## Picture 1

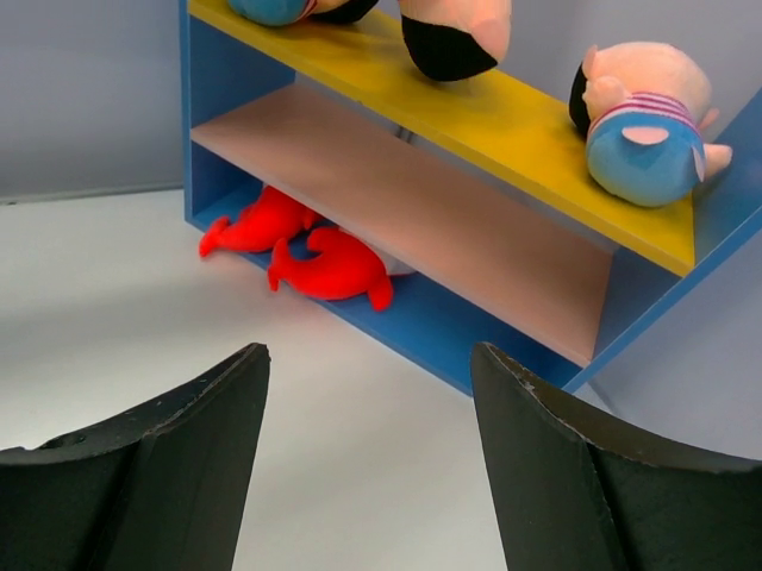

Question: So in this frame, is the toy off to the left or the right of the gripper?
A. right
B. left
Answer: A. right

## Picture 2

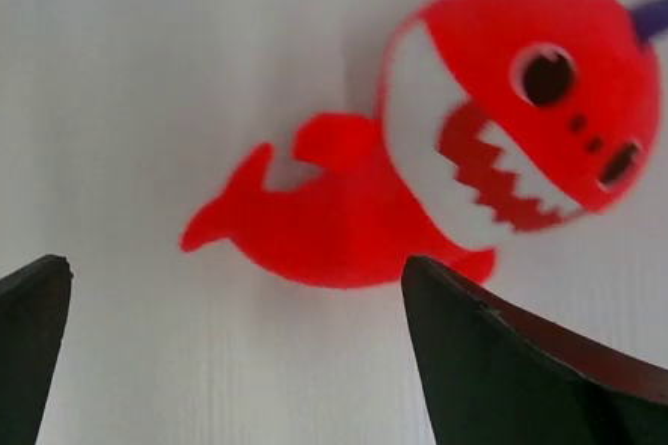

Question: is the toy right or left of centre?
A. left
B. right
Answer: B. right

